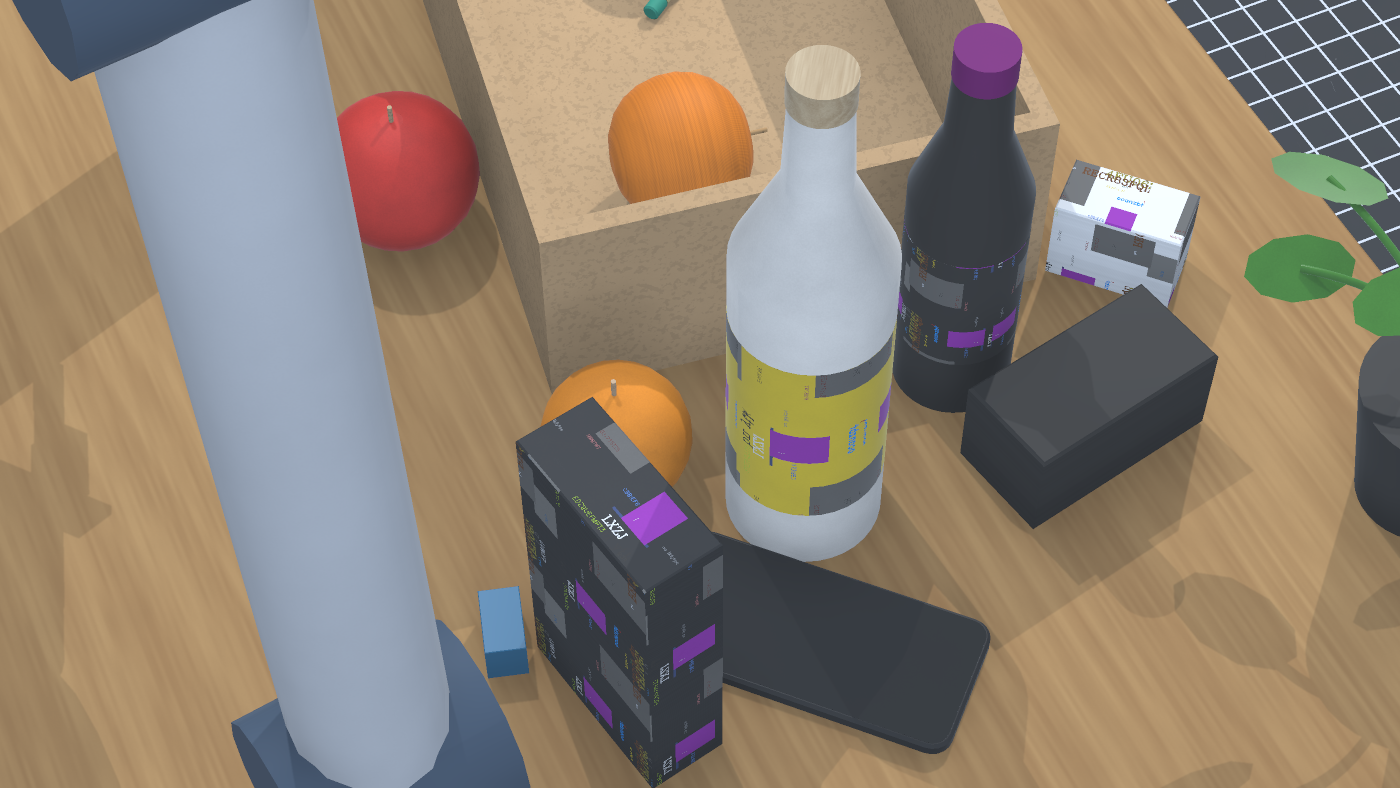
<question>Work out how far the block @ column 503, row 632 is from the camera's viewpoint. Measure in metres.</question>
<answer>1.22</answer>
<question>How far away does pixel column 515, row 565 sit from the point where this was shot? Measure in metres.</question>
<answer>1.27</answer>
<question>Let me know the depth of the box @ column 624, row 590. Measure in metres.</question>
<answer>1.08</answer>
<question>What's the depth of the bottle @ column 965, row 230 in this frame? Measure in metres.</question>
<answer>1.21</answer>
